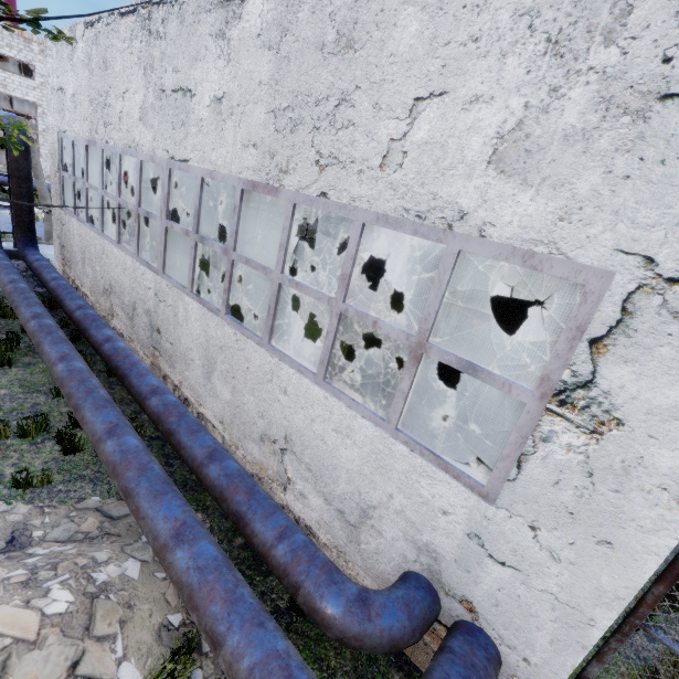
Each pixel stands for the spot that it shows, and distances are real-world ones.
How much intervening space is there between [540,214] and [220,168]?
5164 millimetres

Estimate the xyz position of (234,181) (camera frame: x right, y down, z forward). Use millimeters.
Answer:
(-1760, -2636, 5921)

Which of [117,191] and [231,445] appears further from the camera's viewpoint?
[117,191]

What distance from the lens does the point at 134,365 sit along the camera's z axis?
7044mm

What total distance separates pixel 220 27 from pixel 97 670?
8435mm

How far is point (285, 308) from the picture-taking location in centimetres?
710

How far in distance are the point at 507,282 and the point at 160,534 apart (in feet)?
67.3

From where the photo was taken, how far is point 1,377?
7.69 m

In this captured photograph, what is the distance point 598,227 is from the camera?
2861mm

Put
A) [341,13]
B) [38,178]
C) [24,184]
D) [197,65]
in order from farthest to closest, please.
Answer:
[38,178], [24,184], [197,65], [341,13]

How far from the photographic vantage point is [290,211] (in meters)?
5.14

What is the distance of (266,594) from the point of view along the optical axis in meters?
4.89

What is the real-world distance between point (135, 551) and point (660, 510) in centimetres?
588

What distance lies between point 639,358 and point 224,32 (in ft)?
23.1

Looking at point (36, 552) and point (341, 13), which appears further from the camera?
point (36, 552)

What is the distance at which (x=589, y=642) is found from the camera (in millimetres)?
3231

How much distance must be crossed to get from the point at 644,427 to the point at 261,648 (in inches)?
151

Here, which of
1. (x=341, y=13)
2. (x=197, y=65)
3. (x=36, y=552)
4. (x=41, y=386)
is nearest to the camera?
(x=341, y=13)

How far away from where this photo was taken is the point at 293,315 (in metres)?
6.98

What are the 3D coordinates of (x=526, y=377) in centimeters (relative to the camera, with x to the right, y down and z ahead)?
(703, 143, 1340)

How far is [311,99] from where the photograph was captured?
4.61 metres

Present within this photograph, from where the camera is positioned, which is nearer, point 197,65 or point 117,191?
point 197,65

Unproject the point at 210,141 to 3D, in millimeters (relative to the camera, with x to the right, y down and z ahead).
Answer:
(-2259, -3443, 6179)
